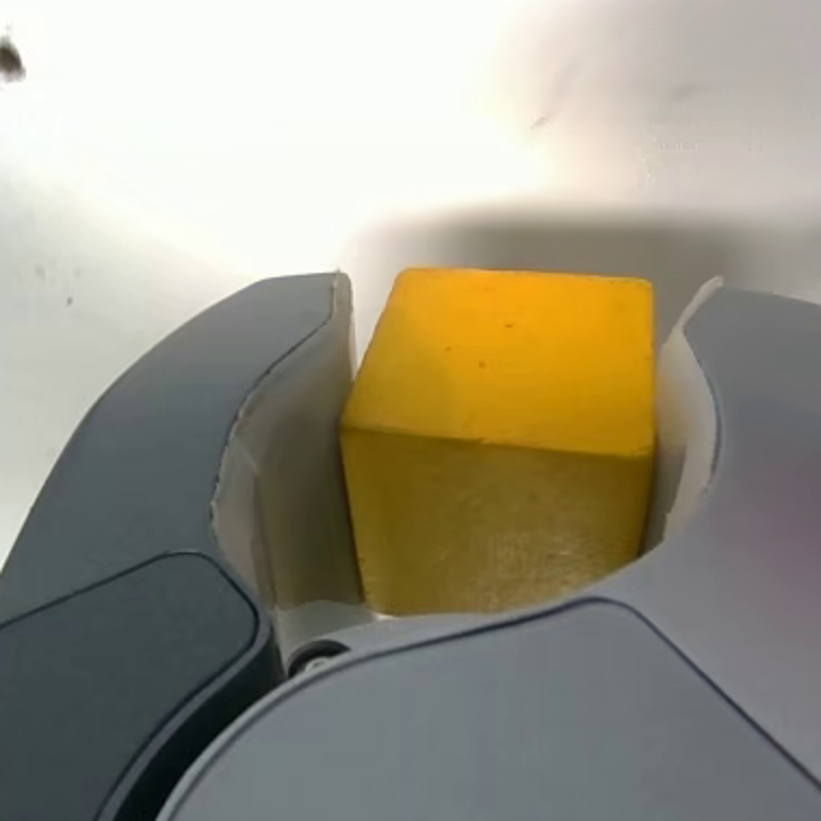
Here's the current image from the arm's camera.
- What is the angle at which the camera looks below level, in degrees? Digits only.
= 50
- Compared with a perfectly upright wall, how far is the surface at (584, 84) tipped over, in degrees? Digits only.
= 90
